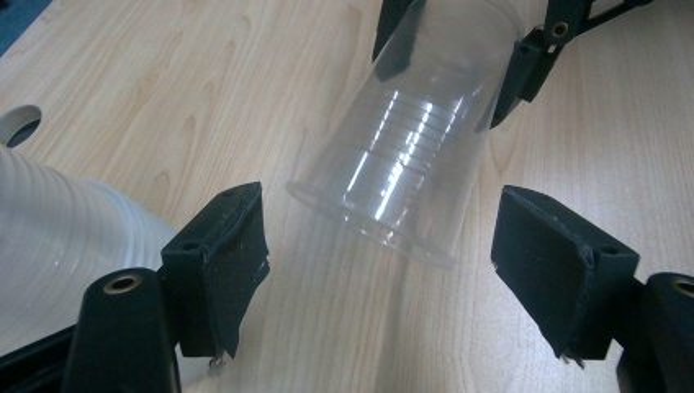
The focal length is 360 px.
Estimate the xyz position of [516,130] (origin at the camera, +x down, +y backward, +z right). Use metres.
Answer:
(-0.042, -0.221, 0.106)

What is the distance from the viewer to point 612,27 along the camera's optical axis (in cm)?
24.9

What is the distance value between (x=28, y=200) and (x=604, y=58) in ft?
1.02

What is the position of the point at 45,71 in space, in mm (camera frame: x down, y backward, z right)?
(-119, -333, -285)

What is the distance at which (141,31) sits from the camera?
33.8 centimetres

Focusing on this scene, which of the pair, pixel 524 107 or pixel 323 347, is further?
pixel 524 107

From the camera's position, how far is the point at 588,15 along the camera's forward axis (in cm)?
11.7

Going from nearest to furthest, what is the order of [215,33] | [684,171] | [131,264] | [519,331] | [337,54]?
[131,264], [519,331], [684,171], [337,54], [215,33]

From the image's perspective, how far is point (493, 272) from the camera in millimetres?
183

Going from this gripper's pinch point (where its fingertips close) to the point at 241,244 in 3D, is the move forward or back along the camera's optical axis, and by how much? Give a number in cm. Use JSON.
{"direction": "back", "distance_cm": 3.2}

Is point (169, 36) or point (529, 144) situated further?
point (169, 36)

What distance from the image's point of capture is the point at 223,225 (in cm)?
7.7

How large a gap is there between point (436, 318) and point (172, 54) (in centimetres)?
30.5

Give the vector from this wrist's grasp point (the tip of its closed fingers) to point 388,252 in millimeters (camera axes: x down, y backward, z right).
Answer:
(24, -83, 13)

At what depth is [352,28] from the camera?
29.1 cm

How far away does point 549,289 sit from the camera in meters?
0.08

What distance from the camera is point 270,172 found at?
23.5 centimetres

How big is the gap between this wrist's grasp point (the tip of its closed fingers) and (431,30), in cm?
6.8

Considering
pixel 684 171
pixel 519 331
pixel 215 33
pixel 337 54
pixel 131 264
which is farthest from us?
pixel 215 33

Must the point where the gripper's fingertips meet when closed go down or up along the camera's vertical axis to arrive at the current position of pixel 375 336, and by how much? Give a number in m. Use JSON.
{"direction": "down", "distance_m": 0.062}

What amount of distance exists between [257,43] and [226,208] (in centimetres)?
25.9

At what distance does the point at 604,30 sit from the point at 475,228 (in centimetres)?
18.3

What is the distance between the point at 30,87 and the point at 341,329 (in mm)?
363

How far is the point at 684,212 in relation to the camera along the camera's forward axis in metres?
0.18

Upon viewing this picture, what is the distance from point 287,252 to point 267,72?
0.504 feet

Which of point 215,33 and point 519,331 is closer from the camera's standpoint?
point 519,331

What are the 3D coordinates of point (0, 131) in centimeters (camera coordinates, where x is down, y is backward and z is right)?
(-5.8, -31.4, -30.8)
